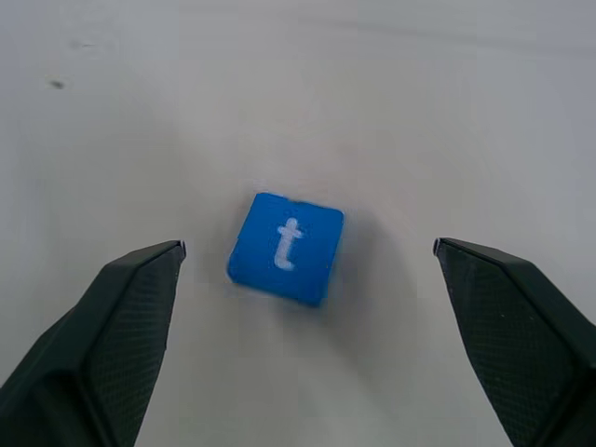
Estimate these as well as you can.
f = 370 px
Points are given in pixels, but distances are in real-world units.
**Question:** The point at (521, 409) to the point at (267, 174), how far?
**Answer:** 119 mm.

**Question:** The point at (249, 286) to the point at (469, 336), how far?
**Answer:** 67 mm.

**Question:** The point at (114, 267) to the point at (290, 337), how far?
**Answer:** 69 mm.

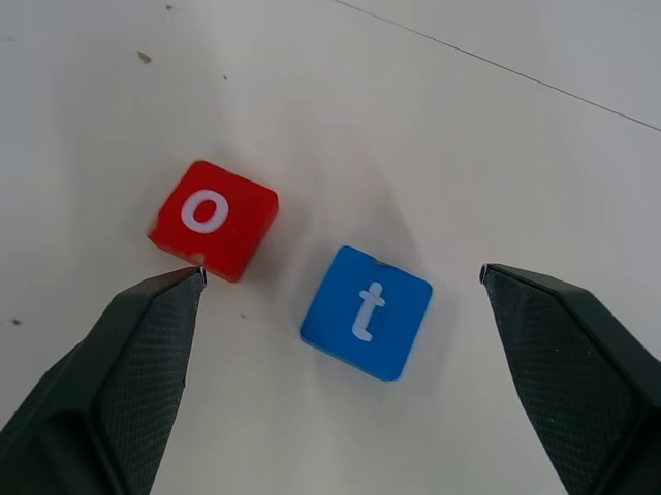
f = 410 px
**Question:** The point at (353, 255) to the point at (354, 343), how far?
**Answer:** 28 mm.

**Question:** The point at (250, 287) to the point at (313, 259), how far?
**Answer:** 24 mm.

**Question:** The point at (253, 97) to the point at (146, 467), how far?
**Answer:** 144 mm.

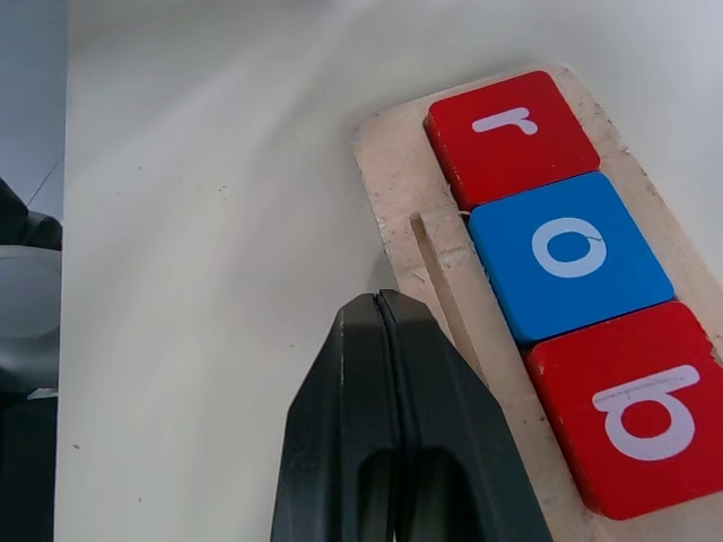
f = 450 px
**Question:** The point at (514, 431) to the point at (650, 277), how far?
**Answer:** 41 mm.

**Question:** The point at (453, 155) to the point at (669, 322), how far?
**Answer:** 56 mm.

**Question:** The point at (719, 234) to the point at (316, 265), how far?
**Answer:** 97 mm.

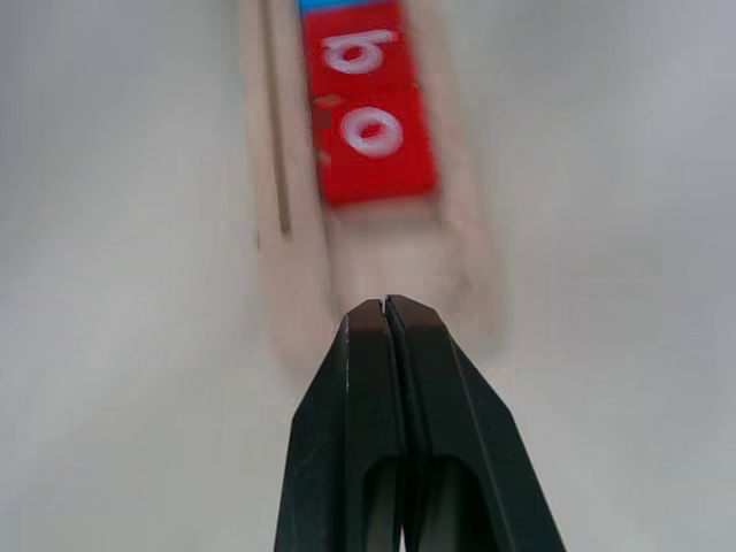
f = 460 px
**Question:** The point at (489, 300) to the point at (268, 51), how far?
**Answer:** 101 mm.

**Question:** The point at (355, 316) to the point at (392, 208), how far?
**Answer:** 56 mm.

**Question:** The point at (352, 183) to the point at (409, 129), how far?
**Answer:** 22 mm.

